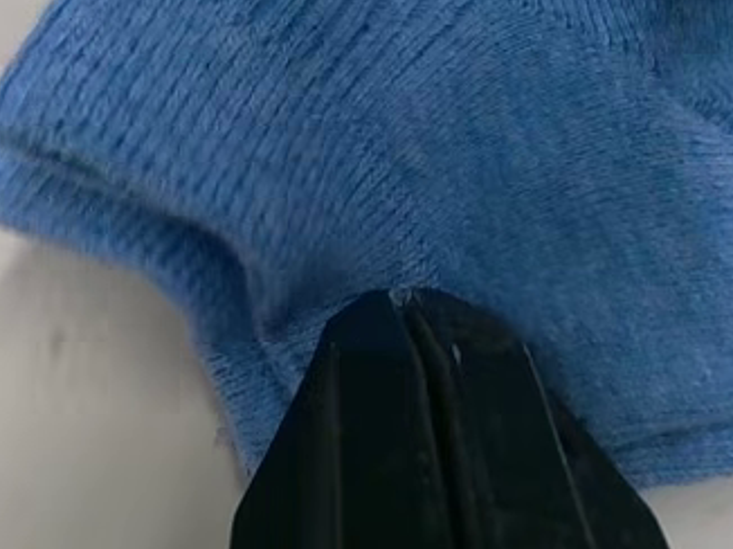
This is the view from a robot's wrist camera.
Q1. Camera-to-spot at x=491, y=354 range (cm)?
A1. About 8.0 cm.

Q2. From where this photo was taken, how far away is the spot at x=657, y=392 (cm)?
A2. About 8.8 cm.

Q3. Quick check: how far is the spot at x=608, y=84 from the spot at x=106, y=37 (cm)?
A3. About 5.5 cm.

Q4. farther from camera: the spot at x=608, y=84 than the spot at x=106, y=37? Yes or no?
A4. Yes.

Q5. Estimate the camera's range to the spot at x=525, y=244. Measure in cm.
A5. About 9.5 cm.

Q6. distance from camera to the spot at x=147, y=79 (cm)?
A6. About 7.7 cm.

